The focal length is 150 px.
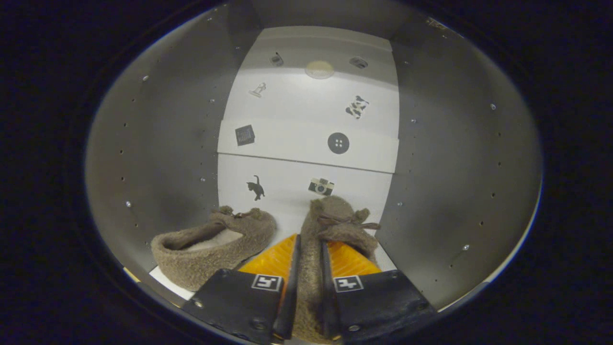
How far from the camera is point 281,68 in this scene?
0.241 metres

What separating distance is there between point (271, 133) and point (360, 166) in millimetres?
175

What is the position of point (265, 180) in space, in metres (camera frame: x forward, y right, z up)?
(0.276, -0.085, -0.014)

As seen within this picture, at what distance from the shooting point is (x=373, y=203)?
0.286m

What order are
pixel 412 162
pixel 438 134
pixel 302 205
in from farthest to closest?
pixel 302 205 > pixel 412 162 > pixel 438 134

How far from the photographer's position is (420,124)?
0.199m

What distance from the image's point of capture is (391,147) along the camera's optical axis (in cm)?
26.7

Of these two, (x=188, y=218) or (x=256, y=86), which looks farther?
(x=256, y=86)

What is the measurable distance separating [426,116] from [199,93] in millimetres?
369

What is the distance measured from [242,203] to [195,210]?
10.2 cm

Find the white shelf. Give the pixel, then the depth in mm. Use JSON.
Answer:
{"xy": [287, 191], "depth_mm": 279}

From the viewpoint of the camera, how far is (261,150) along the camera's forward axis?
267 millimetres

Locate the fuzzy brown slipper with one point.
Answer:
(335, 225)

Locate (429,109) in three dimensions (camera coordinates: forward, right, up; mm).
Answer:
(169, 193, 121)

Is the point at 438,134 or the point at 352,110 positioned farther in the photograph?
the point at 352,110

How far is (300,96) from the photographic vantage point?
0.827ft

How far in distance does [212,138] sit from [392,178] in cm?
35.8

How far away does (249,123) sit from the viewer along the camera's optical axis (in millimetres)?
259

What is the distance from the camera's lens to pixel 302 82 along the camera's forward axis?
9.73 inches

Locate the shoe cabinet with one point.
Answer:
(158, 143)
